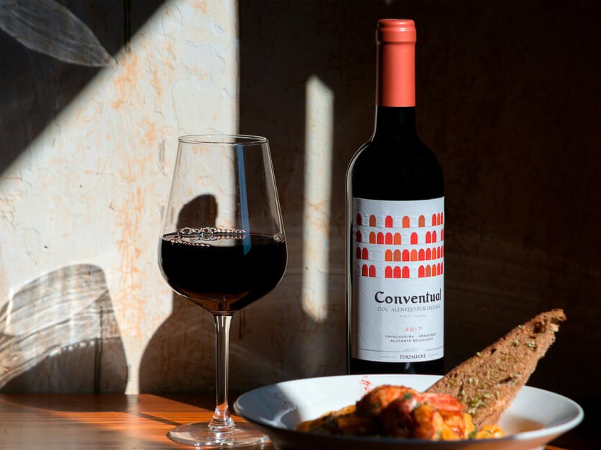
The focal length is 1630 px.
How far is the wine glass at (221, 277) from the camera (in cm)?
126.5
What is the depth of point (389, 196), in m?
1.289
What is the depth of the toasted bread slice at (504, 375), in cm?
120.4
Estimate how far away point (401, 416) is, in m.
1.104
